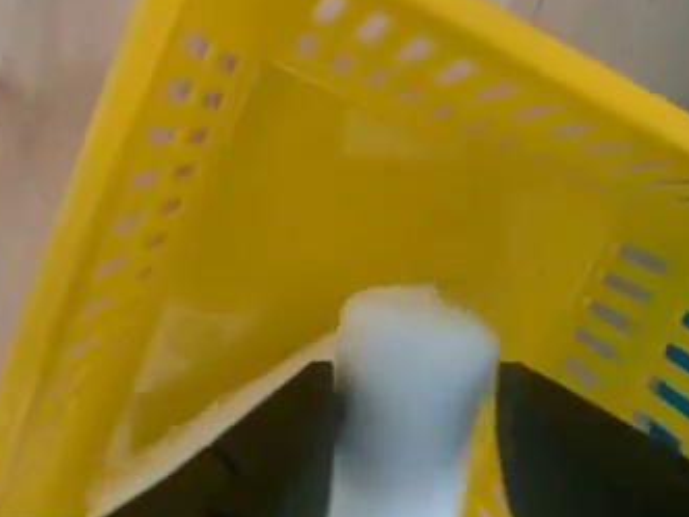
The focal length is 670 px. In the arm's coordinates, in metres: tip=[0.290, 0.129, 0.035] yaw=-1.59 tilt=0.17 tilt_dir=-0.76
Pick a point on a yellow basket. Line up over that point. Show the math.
Yellow basket: pixel (351, 140)
Going straight down, the gripper lands at: (425, 385)
Gap right in the image ~ -0.008 m
Gap up in the image ~ 0.037 m
Image right, in the arm's axes = (cos(yaw), sin(yaw)) = (cos(-1.59), sin(-1.59)) = (-0.019, -1.000)
Image up, in the arm's axes = (-sin(yaw), cos(yaw)) = (1.000, -0.019)
Move = gap right * image right + gap up * image up = -0.008 * (-0.019, -1.000) + 0.037 * (1.000, -0.019) = (0.037, 0.007) m
Target = tip + move = (0.290, 0.129) + (0.037, 0.007) = (0.327, 0.136) m
Length of the move = sqrt(0.037**2 + 0.007**2) = 0.038 m
Lined up to begin with (within 0.02 m)? 0.038 >= 0.02, so no
